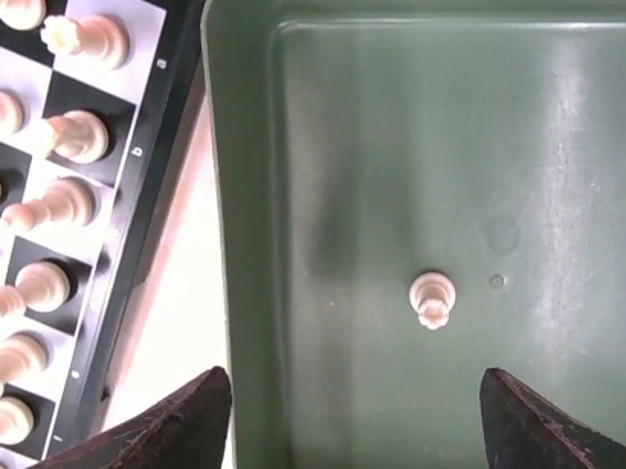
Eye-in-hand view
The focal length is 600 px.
Does dragging the pale pawn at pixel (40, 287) leftward take it away from the middle of the image?
Yes.

Would packing the pale pawn away shrink the tally of items left of the gripper in the camera's view?
Yes.

